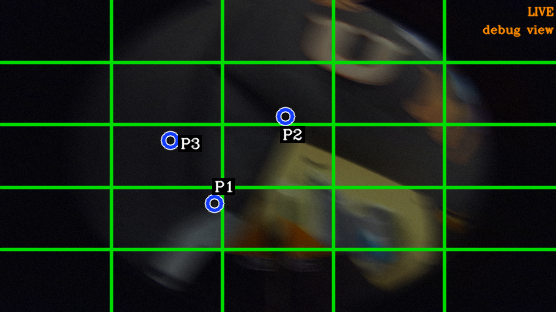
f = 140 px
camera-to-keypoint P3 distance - 409 mm
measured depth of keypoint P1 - 960 mm
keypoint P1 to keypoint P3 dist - 728 mm
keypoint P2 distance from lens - 580 mm
